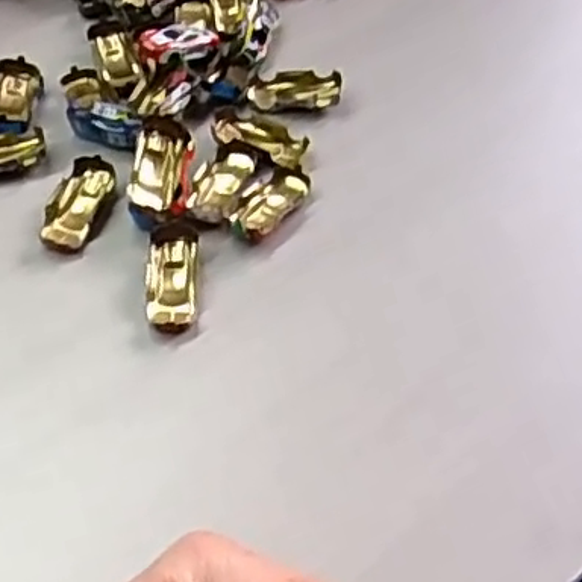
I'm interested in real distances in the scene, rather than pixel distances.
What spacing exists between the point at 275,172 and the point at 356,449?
0.19 metres

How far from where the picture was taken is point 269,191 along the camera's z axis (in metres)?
0.55

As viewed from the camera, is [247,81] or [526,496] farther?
[247,81]

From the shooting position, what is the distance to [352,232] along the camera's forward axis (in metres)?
0.54

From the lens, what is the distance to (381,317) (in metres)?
0.50

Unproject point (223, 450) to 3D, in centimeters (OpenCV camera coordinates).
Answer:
(-3.3, 7.9, 44.3)

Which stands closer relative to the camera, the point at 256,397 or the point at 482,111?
the point at 256,397

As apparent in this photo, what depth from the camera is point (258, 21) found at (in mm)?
625

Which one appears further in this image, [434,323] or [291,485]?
[434,323]

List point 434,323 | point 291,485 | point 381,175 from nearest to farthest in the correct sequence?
point 291,485
point 434,323
point 381,175

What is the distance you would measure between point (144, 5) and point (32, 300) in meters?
0.25

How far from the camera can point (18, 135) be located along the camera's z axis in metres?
0.56

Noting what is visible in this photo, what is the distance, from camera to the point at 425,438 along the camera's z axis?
17.65 inches

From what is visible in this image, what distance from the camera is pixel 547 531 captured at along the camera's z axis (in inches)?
16.51

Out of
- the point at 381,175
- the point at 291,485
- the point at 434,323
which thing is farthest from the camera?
the point at 381,175

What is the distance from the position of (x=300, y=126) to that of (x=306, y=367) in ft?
0.61

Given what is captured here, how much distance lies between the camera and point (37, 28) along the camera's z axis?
647mm

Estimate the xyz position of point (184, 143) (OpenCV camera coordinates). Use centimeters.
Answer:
(-6.5, -8.9, 53.8)

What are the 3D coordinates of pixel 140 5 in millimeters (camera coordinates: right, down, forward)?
(-108, -206, 638)

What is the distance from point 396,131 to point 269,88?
9.1cm

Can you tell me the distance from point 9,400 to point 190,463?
10.0 cm

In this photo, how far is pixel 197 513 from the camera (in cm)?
42.2

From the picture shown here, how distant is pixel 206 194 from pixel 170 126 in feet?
0.15
